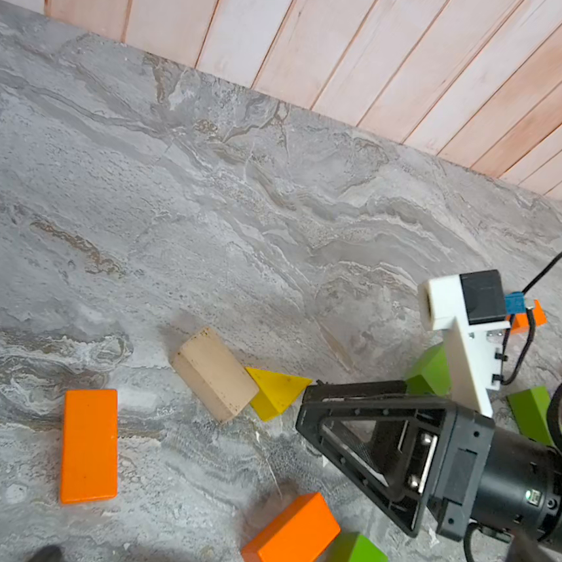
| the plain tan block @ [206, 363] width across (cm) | 4 |
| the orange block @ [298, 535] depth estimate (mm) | 288 |
